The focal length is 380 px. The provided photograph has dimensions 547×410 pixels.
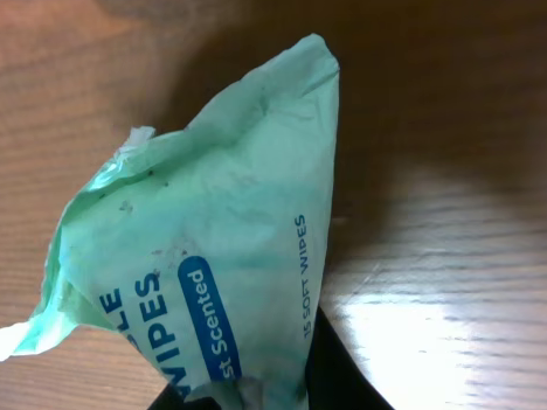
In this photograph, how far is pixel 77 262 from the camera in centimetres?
6.1

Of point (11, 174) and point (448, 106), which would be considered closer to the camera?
point (448, 106)

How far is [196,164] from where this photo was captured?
0.068 metres

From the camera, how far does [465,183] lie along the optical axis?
0.086 meters

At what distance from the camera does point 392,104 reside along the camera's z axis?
0.273 ft

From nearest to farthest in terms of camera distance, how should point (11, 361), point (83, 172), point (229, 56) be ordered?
point (229, 56), point (83, 172), point (11, 361)

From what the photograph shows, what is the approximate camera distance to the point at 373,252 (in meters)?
0.097

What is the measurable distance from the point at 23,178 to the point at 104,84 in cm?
4.5

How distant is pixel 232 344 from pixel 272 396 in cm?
1.5

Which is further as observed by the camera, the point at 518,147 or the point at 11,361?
the point at 11,361

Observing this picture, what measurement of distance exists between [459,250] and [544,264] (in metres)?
0.018

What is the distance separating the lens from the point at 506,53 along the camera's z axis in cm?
7.5

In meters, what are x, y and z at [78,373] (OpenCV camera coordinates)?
(-0.077, 0.066, 0.145)

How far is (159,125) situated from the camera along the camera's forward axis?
0.097 m

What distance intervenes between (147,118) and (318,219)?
2.11 inches

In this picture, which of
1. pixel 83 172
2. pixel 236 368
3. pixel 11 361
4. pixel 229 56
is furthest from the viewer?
pixel 11 361

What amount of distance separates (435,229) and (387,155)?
21 mm

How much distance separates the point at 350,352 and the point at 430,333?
23 millimetres

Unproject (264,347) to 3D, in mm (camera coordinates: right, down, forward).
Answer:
(-2, 26, 68)

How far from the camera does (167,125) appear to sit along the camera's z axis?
0.317ft

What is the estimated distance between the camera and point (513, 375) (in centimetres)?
10.1

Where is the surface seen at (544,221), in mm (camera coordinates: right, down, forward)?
(59, 4, 85)
